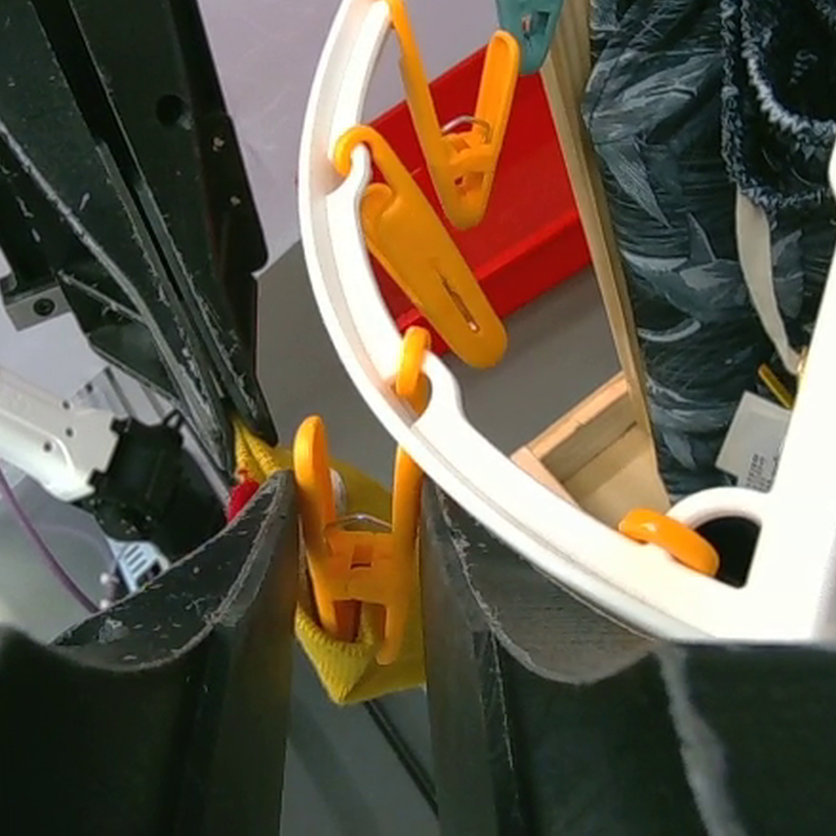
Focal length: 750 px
In 3D, how far are the fingertips from the small pale tag at (x=747, y=433)? I need it in centimetres.
Answer:
31.6
